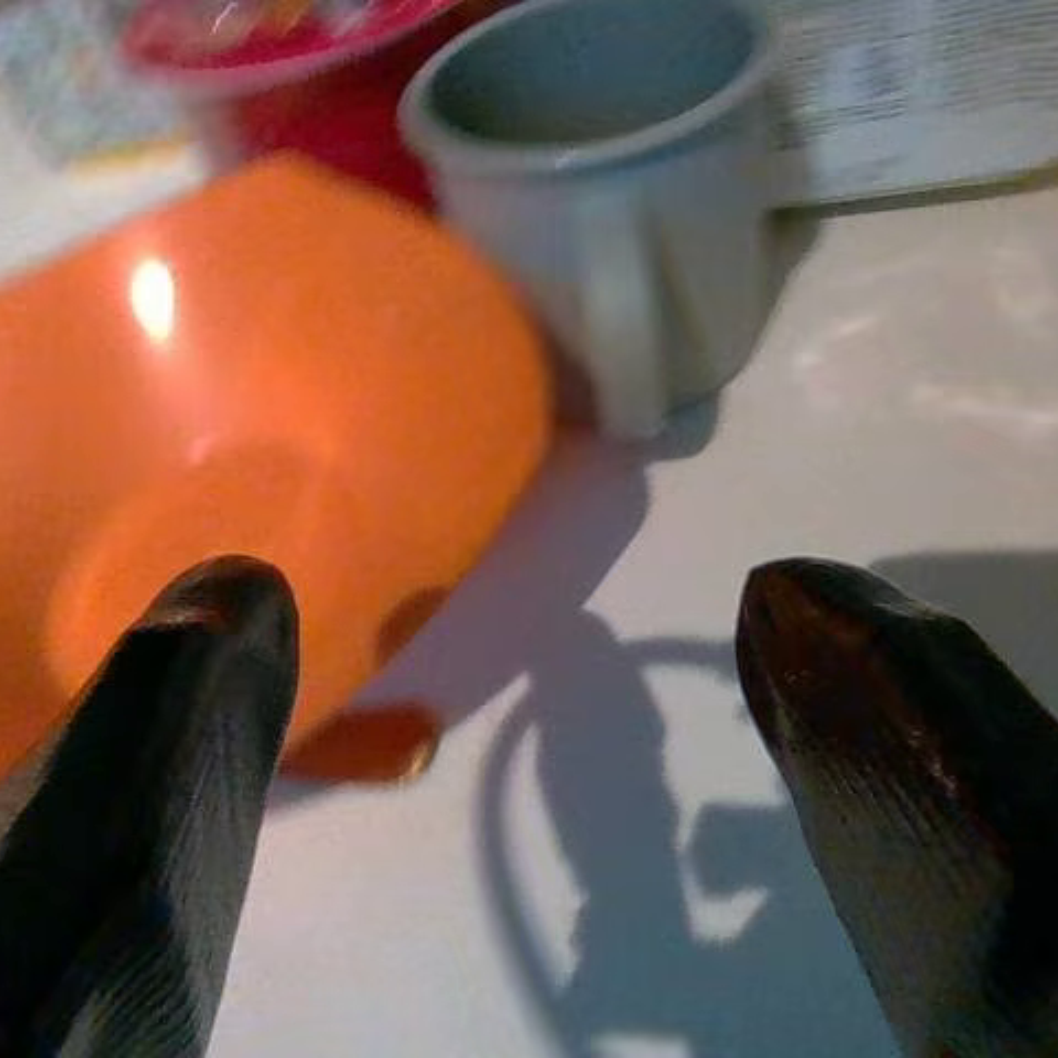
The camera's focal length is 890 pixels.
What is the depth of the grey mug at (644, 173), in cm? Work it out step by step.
Actual span ≈ 6.7 cm
Edge pixels: (510, 272), (771, 80)
Apparent span = sqrt((771 - 510)^2 + (272 - 80)^2) = 324 px
Distance from the camera = focal length * actual span / apparent span = 890 * 6.7 / 324 = 18.4 cm
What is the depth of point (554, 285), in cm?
19.2
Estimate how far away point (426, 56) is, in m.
0.24
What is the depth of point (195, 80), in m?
0.25
